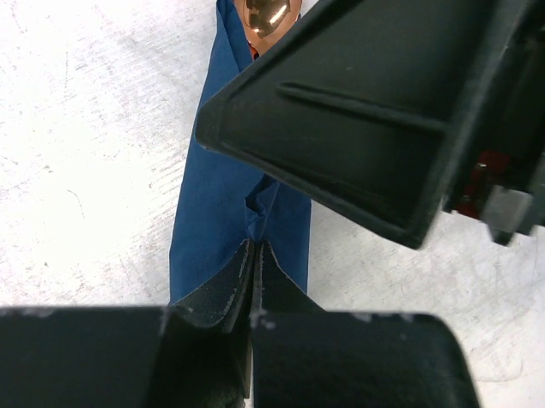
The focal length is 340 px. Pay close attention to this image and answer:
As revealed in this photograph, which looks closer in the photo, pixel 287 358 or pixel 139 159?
pixel 287 358

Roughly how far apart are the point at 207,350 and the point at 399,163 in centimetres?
5.9

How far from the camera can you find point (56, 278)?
0.186 m

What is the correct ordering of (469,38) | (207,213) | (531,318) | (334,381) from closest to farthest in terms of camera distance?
(334,381)
(469,38)
(207,213)
(531,318)

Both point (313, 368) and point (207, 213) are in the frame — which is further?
point (207, 213)

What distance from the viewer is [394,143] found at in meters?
0.080

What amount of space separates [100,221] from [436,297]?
222 mm

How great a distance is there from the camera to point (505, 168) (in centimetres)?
7.9

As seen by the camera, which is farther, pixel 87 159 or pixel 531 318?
pixel 531 318

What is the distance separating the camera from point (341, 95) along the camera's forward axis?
8.7 centimetres

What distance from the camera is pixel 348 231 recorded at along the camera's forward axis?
0.718 feet

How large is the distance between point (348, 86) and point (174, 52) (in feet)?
0.484

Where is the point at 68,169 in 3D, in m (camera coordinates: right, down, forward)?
(-0.115, -0.019, 0.187)

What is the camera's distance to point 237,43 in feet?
0.645

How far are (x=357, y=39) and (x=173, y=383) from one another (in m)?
0.083

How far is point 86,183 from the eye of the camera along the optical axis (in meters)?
0.189

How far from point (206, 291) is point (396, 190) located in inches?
2.11

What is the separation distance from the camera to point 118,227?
193 mm

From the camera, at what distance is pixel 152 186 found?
0.196 metres

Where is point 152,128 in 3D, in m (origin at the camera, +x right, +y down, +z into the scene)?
(-0.070, -0.044, 0.196)

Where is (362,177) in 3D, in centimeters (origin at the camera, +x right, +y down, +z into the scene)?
(2.3, -0.7, 8.5)

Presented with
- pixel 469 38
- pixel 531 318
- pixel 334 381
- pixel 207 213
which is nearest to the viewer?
pixel 334 381

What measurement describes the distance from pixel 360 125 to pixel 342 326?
0.063m
